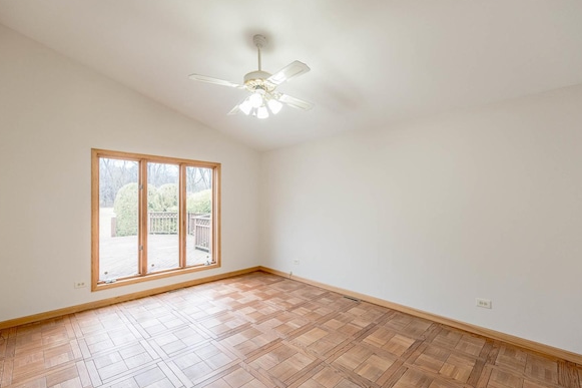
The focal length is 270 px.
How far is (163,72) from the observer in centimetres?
336

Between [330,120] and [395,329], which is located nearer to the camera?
[395,329]

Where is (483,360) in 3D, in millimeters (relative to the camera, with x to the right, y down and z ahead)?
(1713, 1484, 2415)

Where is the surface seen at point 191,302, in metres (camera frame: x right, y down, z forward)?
(-1.38, 1.50, 3.74)

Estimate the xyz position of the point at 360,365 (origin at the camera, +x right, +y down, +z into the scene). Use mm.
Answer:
(594, 1477, 2327)

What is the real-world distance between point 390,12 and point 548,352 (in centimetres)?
329

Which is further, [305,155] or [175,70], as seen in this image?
[305,155]

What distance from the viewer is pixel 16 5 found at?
266 centimetres

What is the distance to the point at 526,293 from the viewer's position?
105 inches

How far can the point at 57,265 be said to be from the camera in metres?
3.29

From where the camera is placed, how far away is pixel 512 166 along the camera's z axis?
2.77 meters

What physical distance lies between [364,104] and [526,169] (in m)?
1.78

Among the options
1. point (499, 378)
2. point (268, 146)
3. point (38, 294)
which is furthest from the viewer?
point (268, 146)

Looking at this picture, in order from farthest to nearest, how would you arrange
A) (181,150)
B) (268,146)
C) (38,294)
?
1. (268,146)
2. (181,150)
3. (38,294)

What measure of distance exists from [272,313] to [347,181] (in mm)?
2143

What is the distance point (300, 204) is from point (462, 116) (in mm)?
2728

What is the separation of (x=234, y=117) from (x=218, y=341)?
3.10m

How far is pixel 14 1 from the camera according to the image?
262 cm

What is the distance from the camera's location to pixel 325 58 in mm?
2661

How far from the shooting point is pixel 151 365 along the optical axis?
2.31 metres

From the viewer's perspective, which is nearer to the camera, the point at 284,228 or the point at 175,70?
the point at 175,70

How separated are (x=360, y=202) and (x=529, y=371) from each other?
7.91ft

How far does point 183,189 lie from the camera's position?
4.57 m
